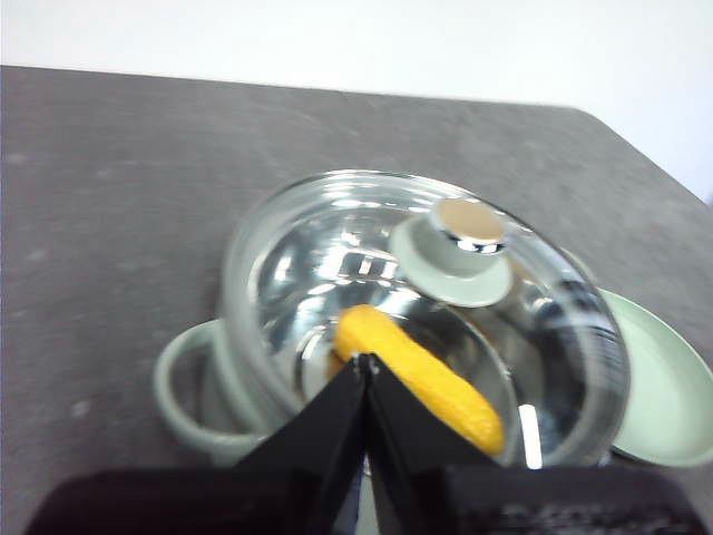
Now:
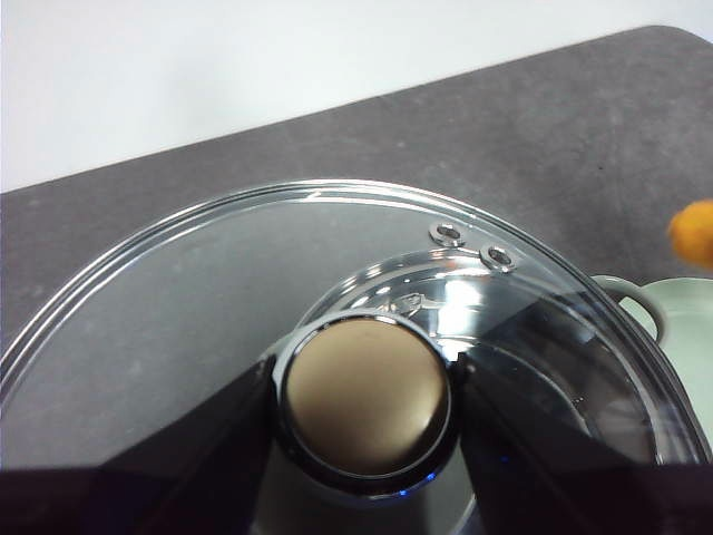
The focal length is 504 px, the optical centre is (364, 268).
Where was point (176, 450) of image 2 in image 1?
on the gripper
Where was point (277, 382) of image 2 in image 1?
moved
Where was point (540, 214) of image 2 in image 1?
hidden
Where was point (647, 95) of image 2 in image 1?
[566, 155]
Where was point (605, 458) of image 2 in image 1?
on the gripper
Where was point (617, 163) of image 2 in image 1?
[538, 196]
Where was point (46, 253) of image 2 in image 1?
out of view
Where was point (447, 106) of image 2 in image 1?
[399, 116]
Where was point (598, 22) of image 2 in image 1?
[534, 89]
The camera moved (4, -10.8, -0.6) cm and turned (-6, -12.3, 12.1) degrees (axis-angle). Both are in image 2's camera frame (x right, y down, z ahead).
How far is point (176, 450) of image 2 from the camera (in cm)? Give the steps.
In image 1: it moves with the camera, so can't triangulate
Depth by eye ≈ 8.4 cm
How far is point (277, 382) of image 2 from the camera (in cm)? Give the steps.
In image 1: it moved, so can't triangulate
Depth by eye ≈ 11.3 cm
